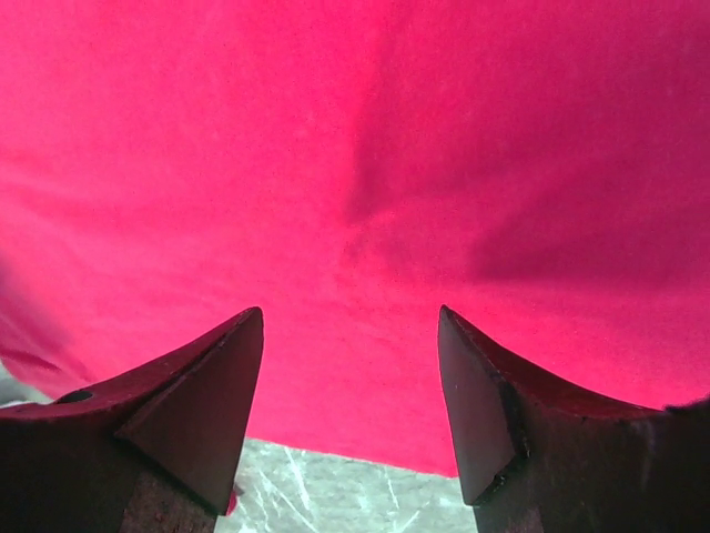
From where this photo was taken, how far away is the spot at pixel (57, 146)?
22.0cm

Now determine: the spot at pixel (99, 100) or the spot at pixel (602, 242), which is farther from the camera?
the spot at pixel (99, 100)

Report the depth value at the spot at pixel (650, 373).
15.5cm

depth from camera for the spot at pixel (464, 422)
10.7cm

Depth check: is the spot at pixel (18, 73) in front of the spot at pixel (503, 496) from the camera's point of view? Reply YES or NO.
NO

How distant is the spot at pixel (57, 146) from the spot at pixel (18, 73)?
3.4cm

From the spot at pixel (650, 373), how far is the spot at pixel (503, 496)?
10.8cm

